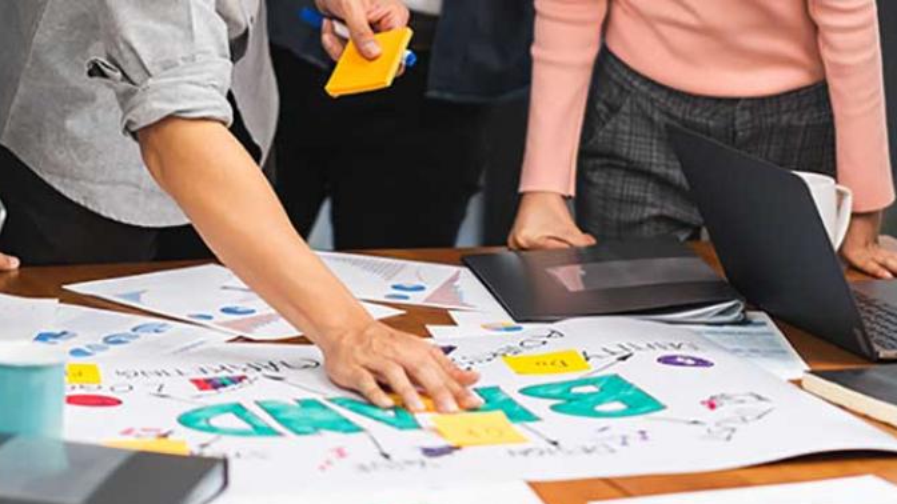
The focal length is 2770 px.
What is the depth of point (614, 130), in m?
3.664
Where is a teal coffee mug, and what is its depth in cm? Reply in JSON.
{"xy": [12, 388], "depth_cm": 249.0}
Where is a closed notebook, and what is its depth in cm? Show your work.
Location: (609, 283)
Opposite edges: (462, 260), (736, 291)
Size in pixels = sqrt((736 - 462)^2 + (291 - 260)^2) = 276 px
True size: about 32.1 cm
Distance from the camera = focal length * true size / size in pixels = 2770 * 32.1 / 276 = 322.2 cm
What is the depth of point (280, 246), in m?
2.885
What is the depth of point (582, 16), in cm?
359.7
